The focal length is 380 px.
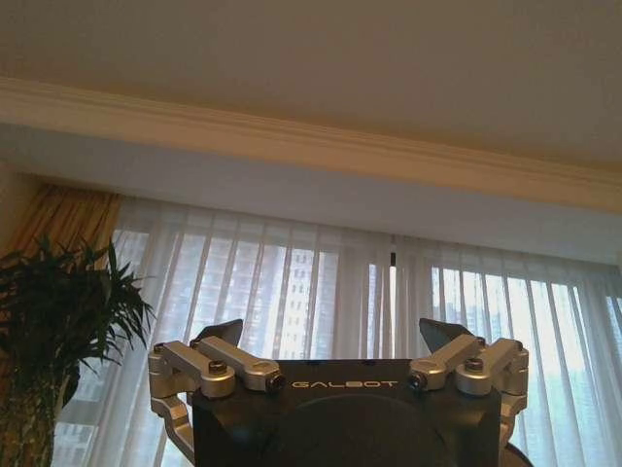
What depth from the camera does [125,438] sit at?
6.883 ft

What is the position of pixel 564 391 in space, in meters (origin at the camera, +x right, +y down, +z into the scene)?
(1.631, 0.993, 2.424)

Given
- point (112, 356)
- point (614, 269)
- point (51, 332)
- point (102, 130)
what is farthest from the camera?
point (614, 269)

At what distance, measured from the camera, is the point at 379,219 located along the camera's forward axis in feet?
7.720

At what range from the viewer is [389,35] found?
4.671 ft

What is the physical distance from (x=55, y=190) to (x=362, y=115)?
1.990m

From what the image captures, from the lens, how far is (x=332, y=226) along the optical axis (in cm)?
274.2

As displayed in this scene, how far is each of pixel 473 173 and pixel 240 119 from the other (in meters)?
1.214

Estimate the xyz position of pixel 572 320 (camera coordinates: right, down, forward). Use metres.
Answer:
(1.833, 0.583, 2.636)

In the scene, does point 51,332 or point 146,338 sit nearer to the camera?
point 51,332

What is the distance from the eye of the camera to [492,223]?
2225 millimetres

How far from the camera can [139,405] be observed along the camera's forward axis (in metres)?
2.163

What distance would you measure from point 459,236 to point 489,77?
3.717 feet

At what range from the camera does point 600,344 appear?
2585 mm

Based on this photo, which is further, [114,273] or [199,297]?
[199,297]

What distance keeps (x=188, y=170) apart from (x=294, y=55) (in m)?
0.861

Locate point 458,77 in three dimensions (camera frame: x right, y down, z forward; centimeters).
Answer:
(61.2, -65.9, 157.1)

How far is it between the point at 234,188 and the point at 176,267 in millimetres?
730

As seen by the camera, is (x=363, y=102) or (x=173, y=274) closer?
(x=363, y=102)

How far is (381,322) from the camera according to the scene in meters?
2.518

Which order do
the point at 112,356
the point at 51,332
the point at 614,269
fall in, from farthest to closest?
the point at 614,269 → the point at 112,356 → the point at 51,332

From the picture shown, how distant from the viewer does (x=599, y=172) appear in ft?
6.573

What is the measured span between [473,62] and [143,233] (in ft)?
7.134
